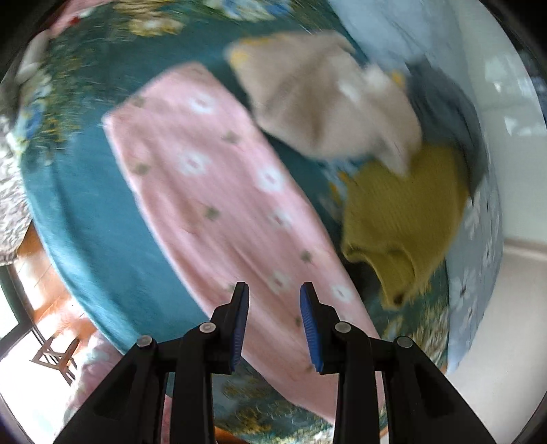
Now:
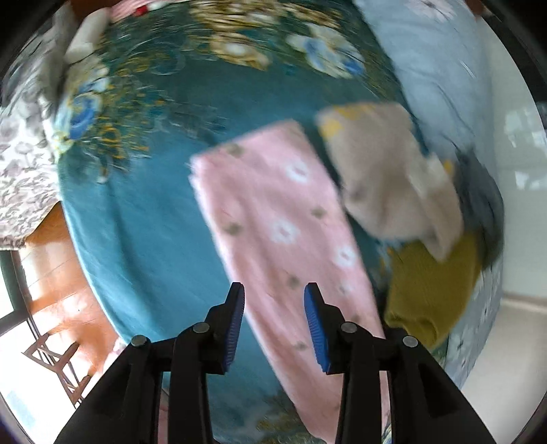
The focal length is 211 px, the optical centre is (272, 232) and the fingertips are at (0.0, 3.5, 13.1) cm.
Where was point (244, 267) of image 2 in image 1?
[155, 203]
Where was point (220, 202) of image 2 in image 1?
[128, 148]
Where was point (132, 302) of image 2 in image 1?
[76, 261]
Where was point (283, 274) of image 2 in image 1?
[198, 205]
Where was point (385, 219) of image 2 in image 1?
[320, 135]
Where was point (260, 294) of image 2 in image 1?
[176, 230]
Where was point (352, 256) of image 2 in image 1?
[279, 178]
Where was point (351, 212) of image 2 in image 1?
[268, 131]
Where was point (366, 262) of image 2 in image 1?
[305, 186]
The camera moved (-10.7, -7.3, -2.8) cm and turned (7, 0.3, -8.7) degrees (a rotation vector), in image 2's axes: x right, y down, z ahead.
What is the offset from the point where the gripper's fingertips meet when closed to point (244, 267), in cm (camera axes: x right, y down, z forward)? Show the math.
Same point in image 1: (155, 203)
Lens distortion: too large to triangulate
Depth ≈ 26.8 cm
Right of the camera = (x - centre x) * depth / focal length = (244 - 272) * 26.8 / 211 = -3.6 cm
Down from the camera = (y - centre y) * depth / focal length = (267 - 232) * 26.8 / 211 = 4.4 cm
From the fingertips = (right, down, depth) - fingertips = (-3.6, 4.4, 26.8) - (0.0, 3.5, 13.1) = (-3.6, 0.9, 13.7) cm
Would the fingertips close on that exact spot? no
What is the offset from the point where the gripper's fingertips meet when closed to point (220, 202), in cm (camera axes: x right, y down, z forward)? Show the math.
Same point in image 1: (128, 148)
Lens distortion: too large to triangulate
Depth ≈ 25.9 cm
Right of the camera ≈ -6.6 cm
Down from the camera ≈ -3.9 cm
From the fingertips = (right, down, depth) - fingertips = (-6.6, -3.9, 25.9) - (0.0, 3.5, 13.1) = (-6.6, -7.4, 12.8) cm
Would the fingertips close on that exact spot? no
